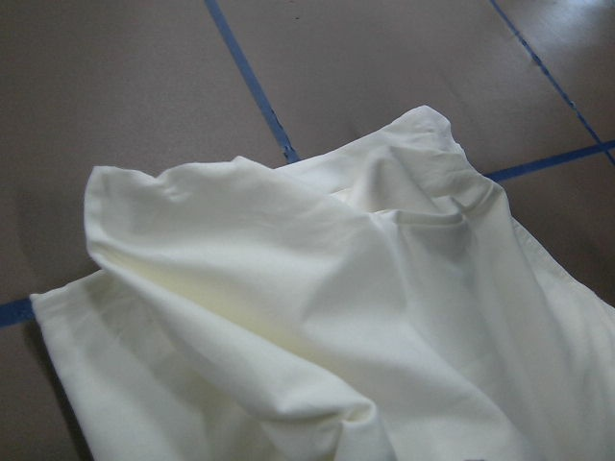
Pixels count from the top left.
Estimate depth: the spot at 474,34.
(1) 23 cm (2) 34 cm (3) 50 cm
3
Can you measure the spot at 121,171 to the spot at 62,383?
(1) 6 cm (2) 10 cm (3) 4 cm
2
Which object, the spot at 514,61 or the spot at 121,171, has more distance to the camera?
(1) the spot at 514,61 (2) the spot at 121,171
1
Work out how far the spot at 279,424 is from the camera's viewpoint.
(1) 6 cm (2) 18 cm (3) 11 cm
2
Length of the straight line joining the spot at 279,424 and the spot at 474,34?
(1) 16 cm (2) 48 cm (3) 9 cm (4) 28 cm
2
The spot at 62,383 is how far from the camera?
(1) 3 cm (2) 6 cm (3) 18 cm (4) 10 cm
3
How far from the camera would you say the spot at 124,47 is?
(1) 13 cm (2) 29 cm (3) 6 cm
2
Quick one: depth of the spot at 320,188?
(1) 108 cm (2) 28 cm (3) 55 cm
2
